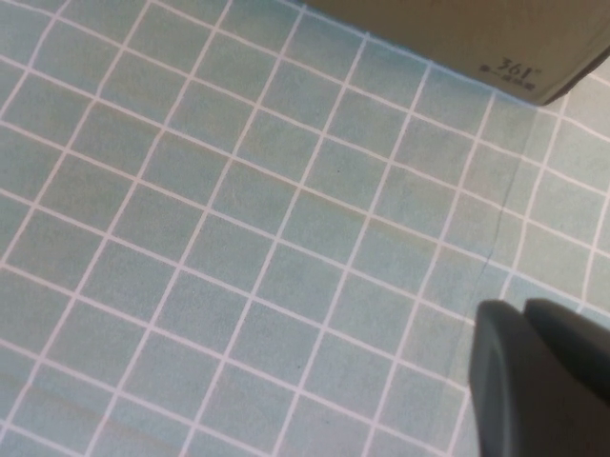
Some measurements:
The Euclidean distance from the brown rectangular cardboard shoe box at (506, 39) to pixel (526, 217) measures 0.11 m.
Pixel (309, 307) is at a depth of 0.36 m.
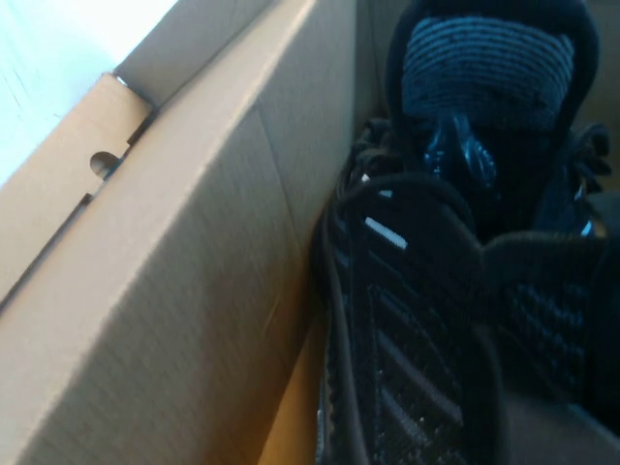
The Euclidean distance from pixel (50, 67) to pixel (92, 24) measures 0.04 m.
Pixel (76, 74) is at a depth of 0.37 m.
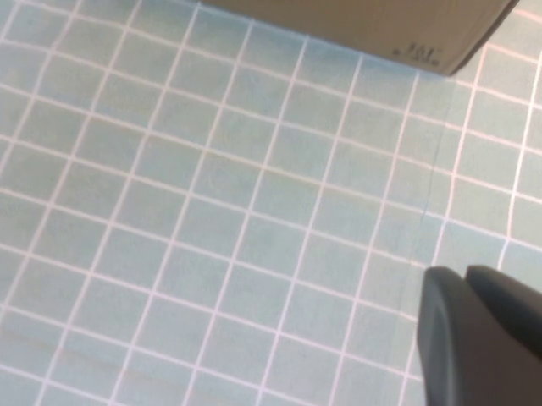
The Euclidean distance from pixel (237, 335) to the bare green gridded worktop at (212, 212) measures 0.09 m.
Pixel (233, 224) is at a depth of 0.39 m.
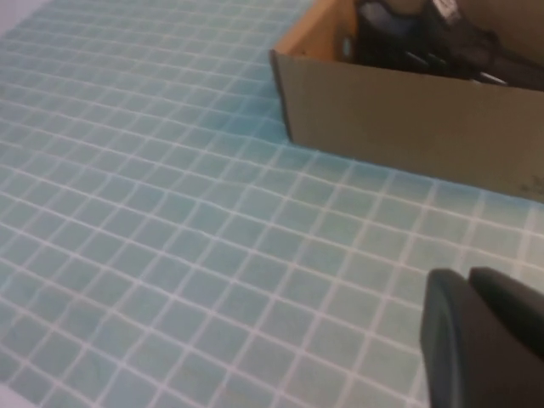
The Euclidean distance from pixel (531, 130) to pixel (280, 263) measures 0.26 m.
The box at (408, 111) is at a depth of 0.51 m.
